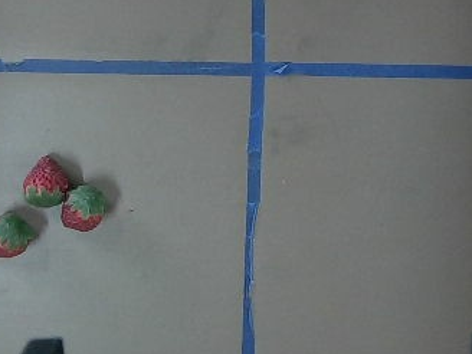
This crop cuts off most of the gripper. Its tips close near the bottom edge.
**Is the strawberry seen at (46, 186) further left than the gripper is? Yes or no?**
yes

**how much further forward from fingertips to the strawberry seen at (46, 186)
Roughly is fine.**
Estimated 31cm.

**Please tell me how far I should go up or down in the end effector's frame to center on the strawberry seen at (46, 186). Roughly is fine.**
You'd move 3cm down.

